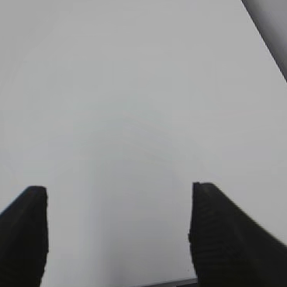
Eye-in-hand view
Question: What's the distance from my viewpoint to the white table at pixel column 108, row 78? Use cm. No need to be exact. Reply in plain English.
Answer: The depth is 47 cm.

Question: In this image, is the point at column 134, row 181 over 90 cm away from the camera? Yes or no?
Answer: no

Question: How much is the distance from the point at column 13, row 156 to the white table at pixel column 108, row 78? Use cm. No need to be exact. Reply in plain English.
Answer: ~15 cm

